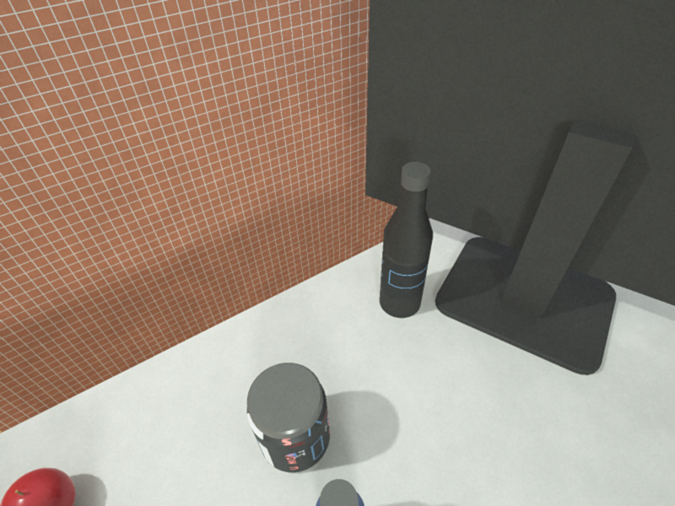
Less than 0.2 m from the camera: is that where the jar at column 289, row 417 is? No.
Guess how far the monitor at column 505, row 143 is from the lens. Round it. 0.49 m.
For this image, determine the depth of the bottle at column 407, row 245. Round it. 0.51 m.
Identify the one closer to the camera: pixel column 335, row 503 or pixel column 173, row 413. Pixel column 335, row 503.
Ranking pixel column 264, row 379 and pixel column 457, row 281 by distance from the camera, which comes out farther? Pixel column 457, row 281.
Next: depth of pixel column 474, row 253 minus depth of pixel column 369, row 128. Round it. 0.11 m.
In the actual world, pixel column 369, row 128 is how far from pixel column 628, row 35? Round it. 0.29 m.
